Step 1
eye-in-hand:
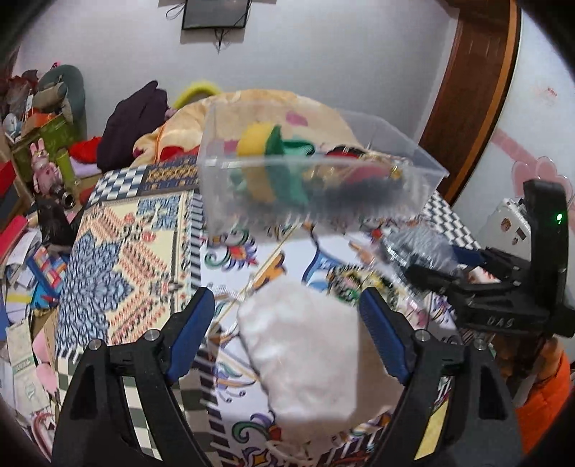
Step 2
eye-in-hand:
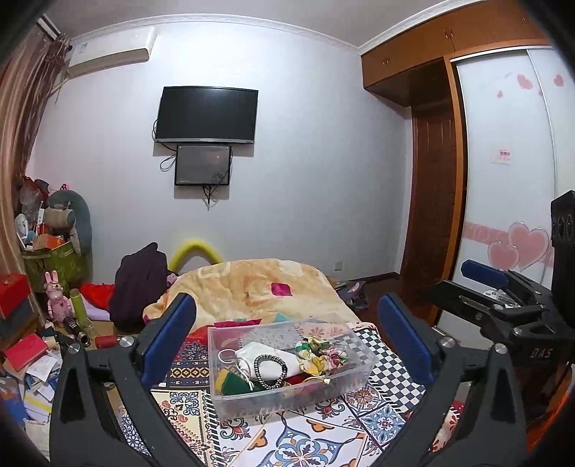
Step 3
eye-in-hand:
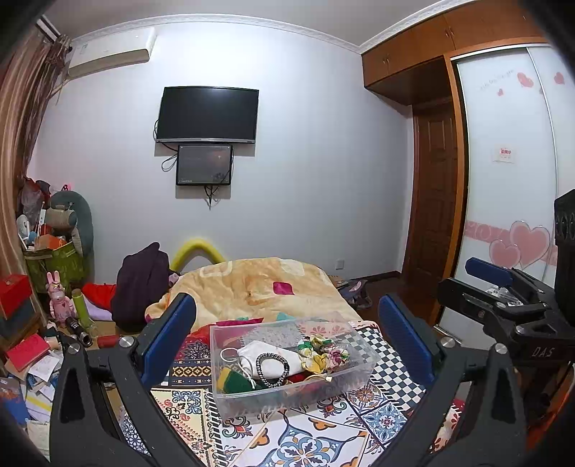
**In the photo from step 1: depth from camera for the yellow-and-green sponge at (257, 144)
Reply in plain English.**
Depth: 15.2cm.

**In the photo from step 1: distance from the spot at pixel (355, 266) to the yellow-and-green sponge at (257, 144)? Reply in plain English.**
That's roughly 12.7cm.

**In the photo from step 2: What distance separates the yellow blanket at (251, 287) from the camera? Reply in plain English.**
The depth is 87.5cm.

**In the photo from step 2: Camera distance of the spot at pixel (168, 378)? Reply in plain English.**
Its depth is about 29.1cm.

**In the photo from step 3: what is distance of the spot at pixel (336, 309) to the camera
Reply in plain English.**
I'd estimate 81.1cm.

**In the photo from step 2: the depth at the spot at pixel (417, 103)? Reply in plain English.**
It's about 183.7cm away.

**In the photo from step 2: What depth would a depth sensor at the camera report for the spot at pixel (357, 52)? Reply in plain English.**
About 168.0cm from the camera.

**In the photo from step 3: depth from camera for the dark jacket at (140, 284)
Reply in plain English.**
The dark jacket at (140, 284) sits about 74.6cm away.

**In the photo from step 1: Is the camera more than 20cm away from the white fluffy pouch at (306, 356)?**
no

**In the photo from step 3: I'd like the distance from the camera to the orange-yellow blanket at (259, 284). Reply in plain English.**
89.1cm, roughly.

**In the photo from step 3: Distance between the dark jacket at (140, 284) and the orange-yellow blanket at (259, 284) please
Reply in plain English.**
roughly 51.0cm

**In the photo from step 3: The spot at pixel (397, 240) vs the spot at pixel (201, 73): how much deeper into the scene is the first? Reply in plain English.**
The spot at pixel (397, 240) is 104.2cm farther back.

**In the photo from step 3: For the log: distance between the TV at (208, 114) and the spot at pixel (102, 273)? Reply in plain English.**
roughly 150.7cm

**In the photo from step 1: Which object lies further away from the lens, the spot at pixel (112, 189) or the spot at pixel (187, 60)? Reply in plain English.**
The spot at pixel (187, 60) is farther.

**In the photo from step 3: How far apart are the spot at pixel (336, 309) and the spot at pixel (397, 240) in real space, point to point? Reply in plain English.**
It comes to 187.5cm.

